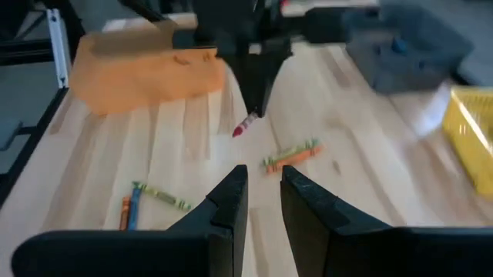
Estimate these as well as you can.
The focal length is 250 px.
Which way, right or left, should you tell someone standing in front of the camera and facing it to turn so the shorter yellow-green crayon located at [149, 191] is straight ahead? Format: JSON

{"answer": "right"}

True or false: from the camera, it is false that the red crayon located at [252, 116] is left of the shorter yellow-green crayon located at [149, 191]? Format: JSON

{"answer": "true"}

